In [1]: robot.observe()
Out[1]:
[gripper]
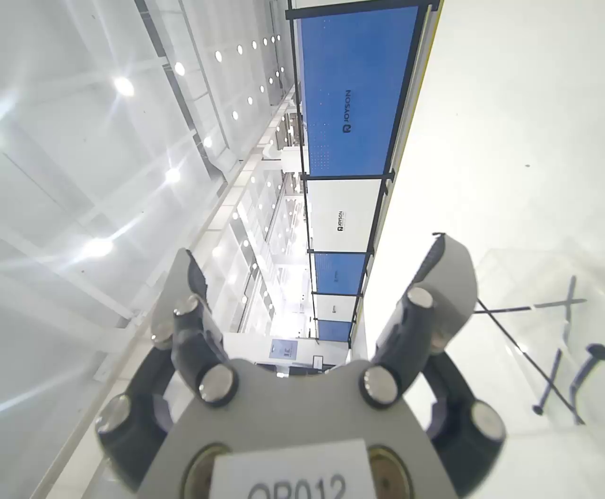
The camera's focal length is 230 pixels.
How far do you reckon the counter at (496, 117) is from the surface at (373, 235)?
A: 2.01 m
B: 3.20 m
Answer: B
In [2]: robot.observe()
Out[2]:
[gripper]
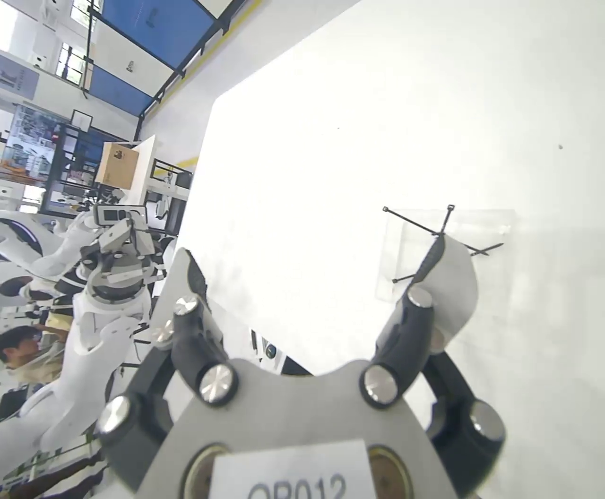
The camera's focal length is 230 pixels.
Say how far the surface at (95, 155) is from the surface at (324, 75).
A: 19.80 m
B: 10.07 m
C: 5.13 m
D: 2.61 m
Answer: C
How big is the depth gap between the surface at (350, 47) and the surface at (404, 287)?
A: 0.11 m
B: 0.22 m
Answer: A
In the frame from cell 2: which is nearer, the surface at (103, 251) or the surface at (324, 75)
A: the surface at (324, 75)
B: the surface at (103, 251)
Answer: B
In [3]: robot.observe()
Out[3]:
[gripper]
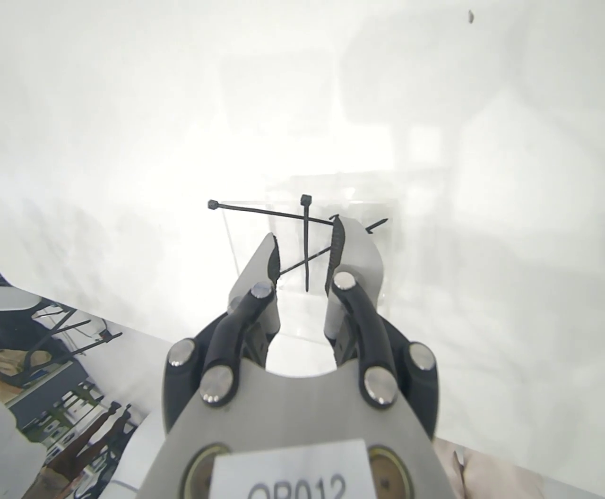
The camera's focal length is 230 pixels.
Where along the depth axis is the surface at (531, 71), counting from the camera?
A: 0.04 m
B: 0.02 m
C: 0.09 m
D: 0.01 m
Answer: C
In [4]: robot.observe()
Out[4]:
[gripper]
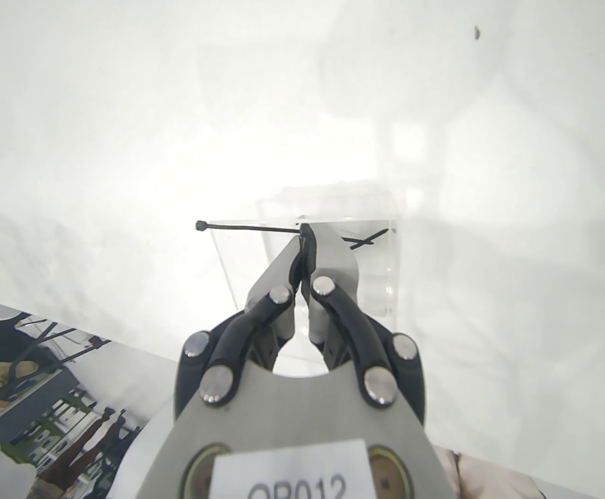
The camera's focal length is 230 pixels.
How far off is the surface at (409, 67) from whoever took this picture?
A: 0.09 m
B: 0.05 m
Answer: A
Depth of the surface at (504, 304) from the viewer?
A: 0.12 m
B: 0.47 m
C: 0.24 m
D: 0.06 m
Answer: A
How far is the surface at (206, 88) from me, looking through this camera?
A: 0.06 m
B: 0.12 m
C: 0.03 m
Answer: B
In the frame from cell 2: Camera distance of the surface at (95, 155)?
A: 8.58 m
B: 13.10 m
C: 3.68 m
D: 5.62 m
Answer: C
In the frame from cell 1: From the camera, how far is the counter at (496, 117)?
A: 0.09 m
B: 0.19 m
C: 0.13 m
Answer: B
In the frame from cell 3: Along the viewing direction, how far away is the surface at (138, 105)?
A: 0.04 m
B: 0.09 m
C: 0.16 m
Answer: C
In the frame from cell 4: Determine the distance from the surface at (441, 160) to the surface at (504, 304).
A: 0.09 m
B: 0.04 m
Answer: A
